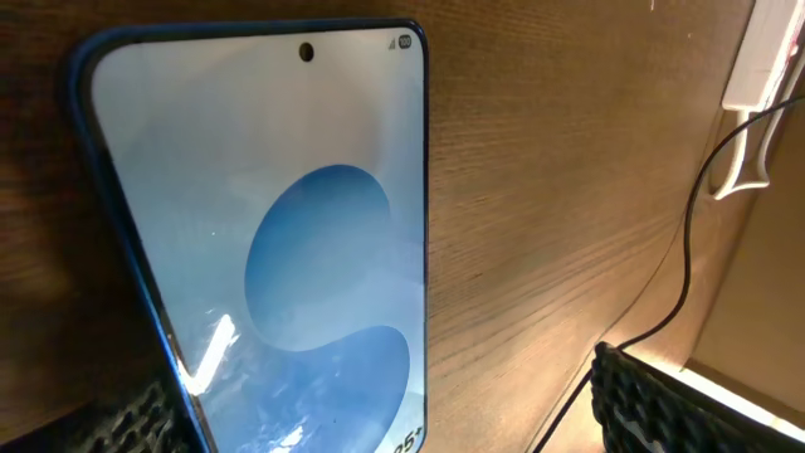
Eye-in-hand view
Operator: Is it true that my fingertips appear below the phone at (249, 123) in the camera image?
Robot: Yes
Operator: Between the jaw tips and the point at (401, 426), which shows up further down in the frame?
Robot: The point at (401, 426)
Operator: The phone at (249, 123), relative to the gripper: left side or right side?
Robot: Left
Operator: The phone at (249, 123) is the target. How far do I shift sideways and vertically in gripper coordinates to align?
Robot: Left 1.1 in, up 2.2 in
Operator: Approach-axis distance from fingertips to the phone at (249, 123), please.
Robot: 0.4 in
